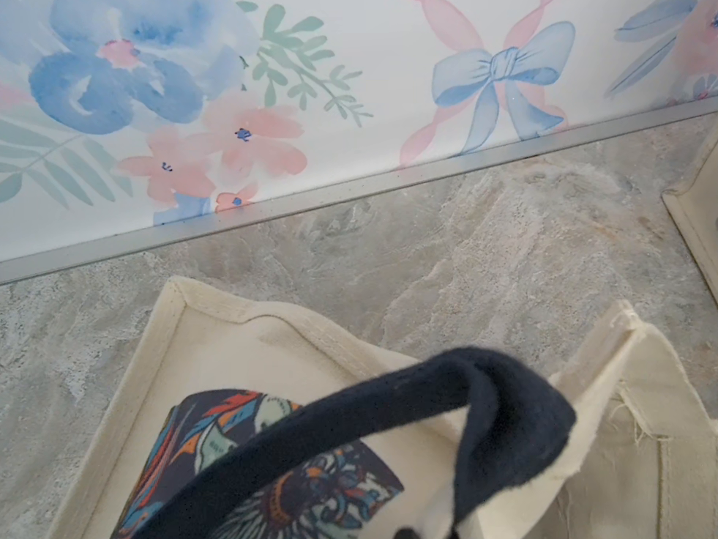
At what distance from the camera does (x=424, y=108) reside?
450 millimetres

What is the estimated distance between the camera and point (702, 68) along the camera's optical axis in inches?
19.88

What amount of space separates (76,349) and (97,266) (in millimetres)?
68

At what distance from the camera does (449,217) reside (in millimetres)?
439

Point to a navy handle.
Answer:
(341, 423)

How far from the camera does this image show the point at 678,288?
38.5 centimetres

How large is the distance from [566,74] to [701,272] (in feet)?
0.713

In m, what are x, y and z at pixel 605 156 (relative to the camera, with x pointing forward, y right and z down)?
(0.470, 0.252, -0.108)

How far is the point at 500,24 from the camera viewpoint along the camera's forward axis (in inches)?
15.88

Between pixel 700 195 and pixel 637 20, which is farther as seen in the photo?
pixel 637 20

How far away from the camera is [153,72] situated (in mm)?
368

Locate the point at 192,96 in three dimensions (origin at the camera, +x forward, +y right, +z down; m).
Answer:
(0.389, -0.121, -0.121)

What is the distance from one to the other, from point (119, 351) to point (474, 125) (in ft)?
1.178

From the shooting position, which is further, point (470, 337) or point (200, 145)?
point (200, 145)

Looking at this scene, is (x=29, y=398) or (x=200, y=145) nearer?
(x=29, y=398)

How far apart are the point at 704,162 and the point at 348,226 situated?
12.40 inches

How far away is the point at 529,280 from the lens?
39.9 centimetres

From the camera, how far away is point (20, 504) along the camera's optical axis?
1.107 feet
